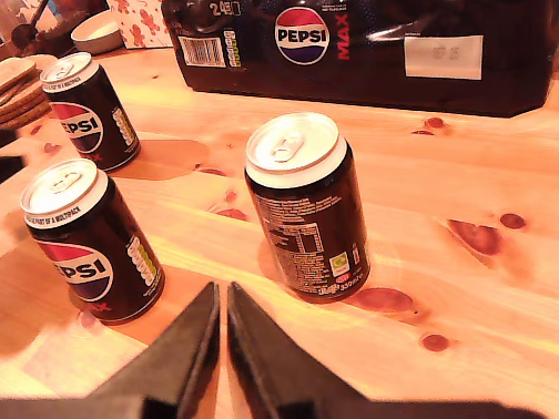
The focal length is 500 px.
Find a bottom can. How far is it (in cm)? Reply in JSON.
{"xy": [80, 222], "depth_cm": 31.3}
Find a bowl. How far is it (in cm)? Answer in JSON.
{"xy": [98, 34], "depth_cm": 84.2}
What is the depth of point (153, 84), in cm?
67.4
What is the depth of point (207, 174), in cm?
48.3
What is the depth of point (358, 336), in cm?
30.7
